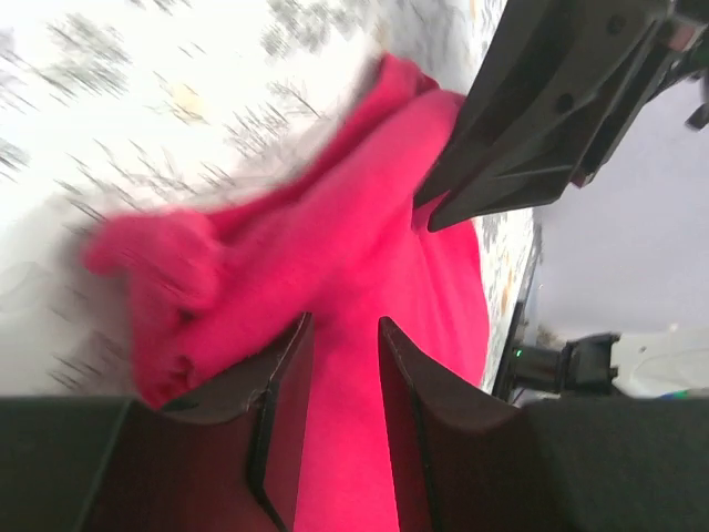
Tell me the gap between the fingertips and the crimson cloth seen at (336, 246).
1.0 inches.
